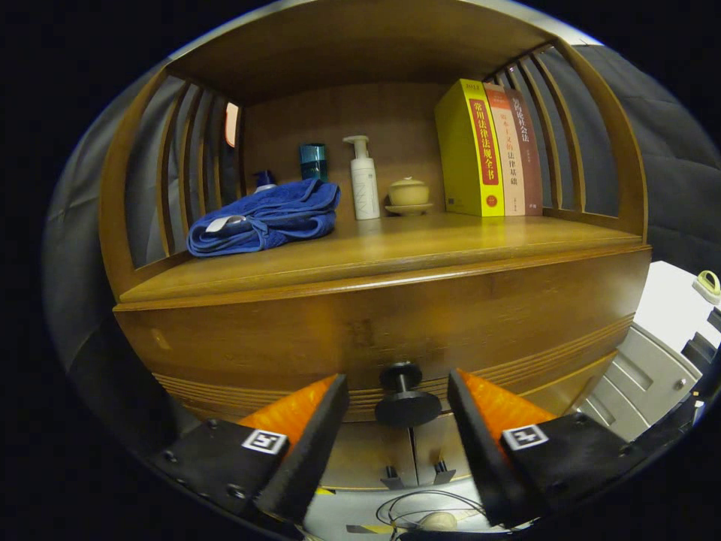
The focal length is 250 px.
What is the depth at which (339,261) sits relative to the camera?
0.15m

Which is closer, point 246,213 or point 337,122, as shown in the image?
point 246,213

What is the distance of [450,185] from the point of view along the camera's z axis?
17.49 inches

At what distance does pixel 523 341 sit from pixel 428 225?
7.59 inches

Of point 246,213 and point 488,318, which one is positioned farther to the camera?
point 246,213

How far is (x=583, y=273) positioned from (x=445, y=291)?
12.0cm

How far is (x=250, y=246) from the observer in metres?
0.26

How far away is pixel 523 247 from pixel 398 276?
9.0 centimetres

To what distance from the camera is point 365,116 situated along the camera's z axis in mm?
450

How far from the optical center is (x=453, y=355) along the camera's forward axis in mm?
145

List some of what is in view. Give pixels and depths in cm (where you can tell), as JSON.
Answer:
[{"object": "dark round knob", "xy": [406, 400]}, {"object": "white pump bottle", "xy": [362, 180], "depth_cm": 45.5}, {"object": "small lidded bowl", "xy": [408, 195], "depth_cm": 42.9}, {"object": "folded blue towel", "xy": [266, 216], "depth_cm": 25.2}, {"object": "teal cup", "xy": [312, 160], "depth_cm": 43.7}, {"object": "countertop", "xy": [435, 243]}]

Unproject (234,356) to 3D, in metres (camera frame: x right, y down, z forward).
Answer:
(-0.091, 0.067, 0.148)

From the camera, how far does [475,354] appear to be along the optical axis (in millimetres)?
145

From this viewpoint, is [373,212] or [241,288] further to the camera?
[373,212]

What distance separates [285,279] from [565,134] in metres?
0.42

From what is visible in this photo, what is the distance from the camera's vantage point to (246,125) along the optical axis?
458 mm

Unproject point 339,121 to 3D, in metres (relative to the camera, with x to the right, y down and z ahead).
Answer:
(-0.063, -0.382, 0.456)

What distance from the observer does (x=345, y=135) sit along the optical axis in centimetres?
46.7
